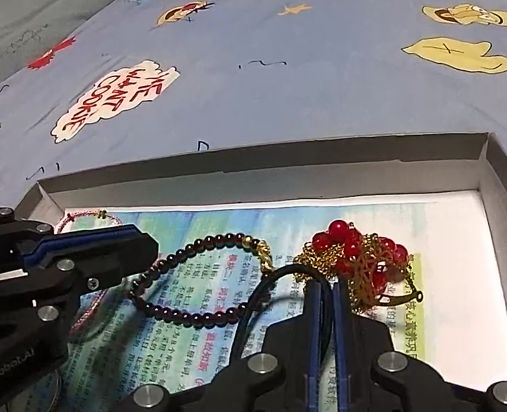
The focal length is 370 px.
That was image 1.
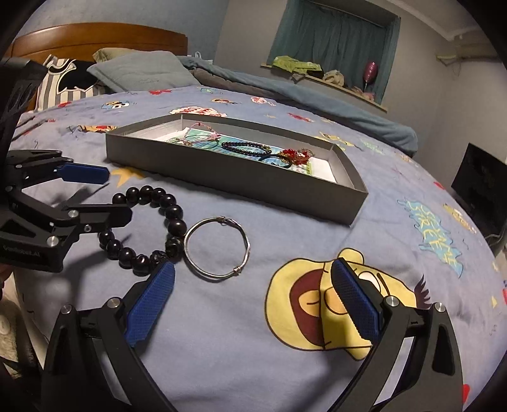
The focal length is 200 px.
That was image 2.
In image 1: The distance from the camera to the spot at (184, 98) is 327 mm.
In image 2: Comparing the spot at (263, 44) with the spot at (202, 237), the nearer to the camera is the spot at (202, 237).
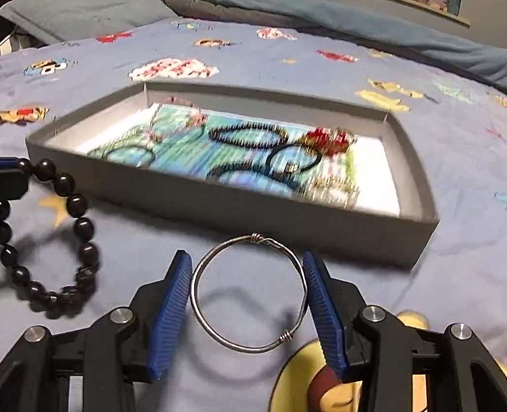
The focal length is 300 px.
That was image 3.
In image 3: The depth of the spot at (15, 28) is 645 mm.
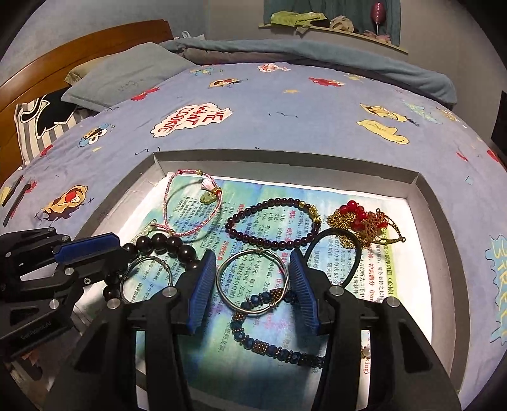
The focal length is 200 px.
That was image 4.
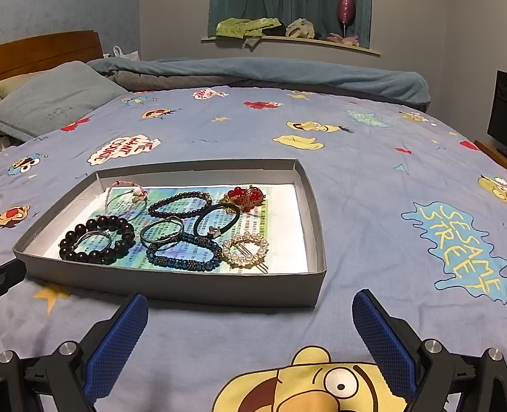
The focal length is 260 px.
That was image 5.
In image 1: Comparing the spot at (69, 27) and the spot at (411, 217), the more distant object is the spot at (69, 27).
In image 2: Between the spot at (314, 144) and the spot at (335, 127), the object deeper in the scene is the spot at (335, 127).
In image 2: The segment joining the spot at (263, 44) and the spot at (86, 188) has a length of 2566 mm.
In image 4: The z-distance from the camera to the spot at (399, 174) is 142 mm.
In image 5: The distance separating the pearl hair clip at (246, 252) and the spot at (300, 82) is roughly 1088 mm.
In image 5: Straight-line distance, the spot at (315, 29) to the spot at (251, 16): 715 mm.
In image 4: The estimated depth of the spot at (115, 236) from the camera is 131 mm.
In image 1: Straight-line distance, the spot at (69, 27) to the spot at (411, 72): 847 mm.
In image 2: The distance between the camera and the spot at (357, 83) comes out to 2097 mm.
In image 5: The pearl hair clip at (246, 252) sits 218 mm from the camera.
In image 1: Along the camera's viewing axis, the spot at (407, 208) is 161 mm out.
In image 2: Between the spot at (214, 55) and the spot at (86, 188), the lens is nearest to the spot at (86, 188).
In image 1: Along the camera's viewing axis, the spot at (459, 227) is 145 mm out.
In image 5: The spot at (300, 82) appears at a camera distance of 1084 mm.
